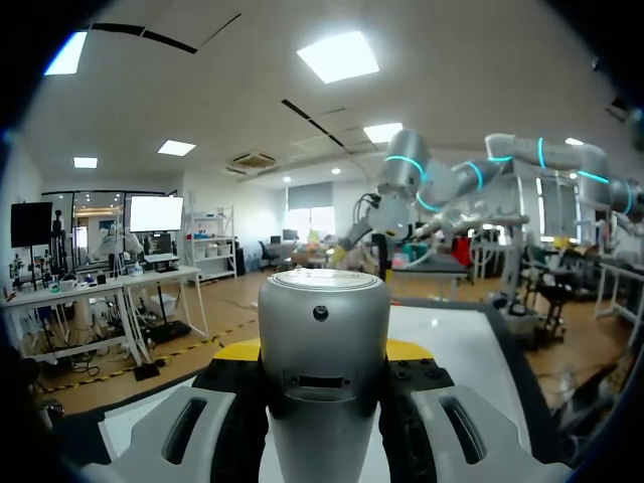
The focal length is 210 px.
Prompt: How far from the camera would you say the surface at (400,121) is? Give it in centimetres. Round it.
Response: 254cm

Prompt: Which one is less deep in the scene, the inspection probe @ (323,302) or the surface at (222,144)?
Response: the inspection probe @ (323,302)

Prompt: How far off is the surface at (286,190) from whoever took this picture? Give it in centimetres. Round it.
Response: 616cm

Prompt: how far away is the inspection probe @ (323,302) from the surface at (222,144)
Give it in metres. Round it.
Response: 3.86m

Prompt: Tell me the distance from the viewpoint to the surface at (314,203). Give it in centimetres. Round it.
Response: 549cm

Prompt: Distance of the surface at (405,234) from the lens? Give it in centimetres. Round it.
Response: 42cm

